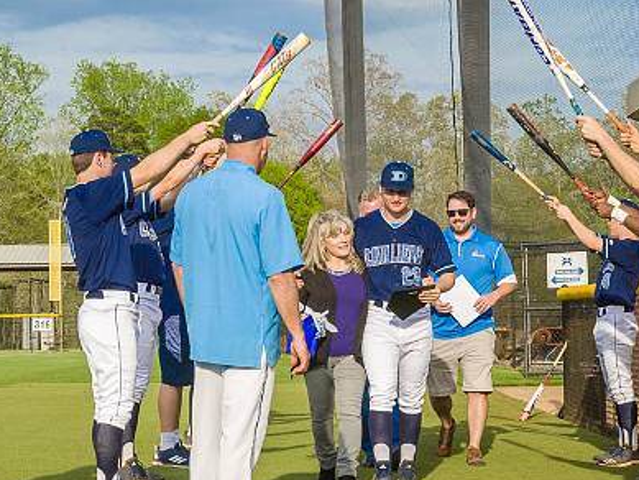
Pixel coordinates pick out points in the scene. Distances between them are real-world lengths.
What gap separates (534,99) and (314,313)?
8133 mm

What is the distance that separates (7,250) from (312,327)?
48.1m

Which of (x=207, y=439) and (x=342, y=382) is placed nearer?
(x=207, y=439)

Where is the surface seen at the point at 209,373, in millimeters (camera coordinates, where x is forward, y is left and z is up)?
(7210, 572, -695)

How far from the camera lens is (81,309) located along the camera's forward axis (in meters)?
8.61

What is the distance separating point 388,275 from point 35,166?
6733 cm

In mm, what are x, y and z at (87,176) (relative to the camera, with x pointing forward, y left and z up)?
(8837, 1470, 401)

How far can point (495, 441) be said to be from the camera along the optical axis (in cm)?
1297

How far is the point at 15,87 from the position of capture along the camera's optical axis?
7434cm

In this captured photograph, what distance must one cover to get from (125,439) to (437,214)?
32.9 meters

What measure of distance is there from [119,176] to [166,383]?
333 cm

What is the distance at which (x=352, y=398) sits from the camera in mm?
9708

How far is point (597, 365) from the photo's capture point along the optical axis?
14113mm

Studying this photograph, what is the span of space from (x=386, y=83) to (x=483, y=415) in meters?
13.7

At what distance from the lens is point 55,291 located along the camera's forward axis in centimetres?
4569

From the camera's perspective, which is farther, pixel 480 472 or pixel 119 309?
pixel 480 472

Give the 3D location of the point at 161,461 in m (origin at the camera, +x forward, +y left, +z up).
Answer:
(11.31, 1.29, -1.80)

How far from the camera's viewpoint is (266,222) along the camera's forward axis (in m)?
7.06

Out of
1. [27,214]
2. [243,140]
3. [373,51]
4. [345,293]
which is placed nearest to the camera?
[243,140]

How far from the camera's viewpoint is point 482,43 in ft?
56.7

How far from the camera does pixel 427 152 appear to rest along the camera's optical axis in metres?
35.3

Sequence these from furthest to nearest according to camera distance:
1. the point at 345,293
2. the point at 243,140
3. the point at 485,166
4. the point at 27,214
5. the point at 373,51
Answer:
the point at 27,214 → the point at 373,51 → the point at 485,166 → the point at 345,293 → the point at 243,140
